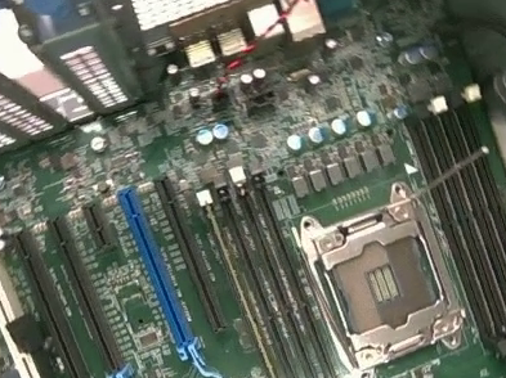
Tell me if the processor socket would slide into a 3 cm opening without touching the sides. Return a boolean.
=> False
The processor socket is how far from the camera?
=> 29.1 cm.
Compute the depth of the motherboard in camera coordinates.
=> 28.7 cm.
